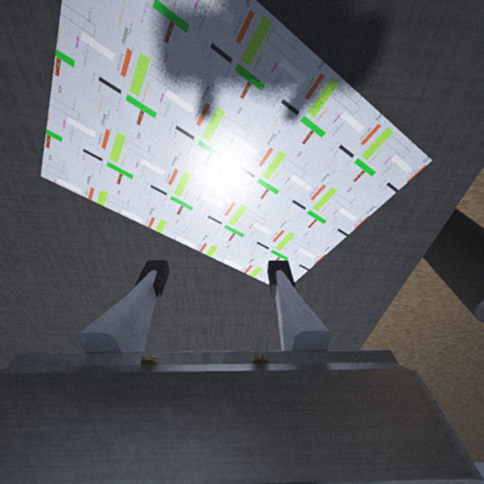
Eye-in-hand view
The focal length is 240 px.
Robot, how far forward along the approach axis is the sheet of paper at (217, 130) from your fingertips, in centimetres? 12.3 cm.
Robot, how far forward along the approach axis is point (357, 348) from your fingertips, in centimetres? 13.0 cm.
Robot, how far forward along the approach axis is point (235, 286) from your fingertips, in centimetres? 13.2 cm.
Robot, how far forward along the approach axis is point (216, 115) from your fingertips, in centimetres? 12.3 cm.
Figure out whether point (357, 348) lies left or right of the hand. Hmm, right.
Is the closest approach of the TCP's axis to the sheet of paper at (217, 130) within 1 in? no
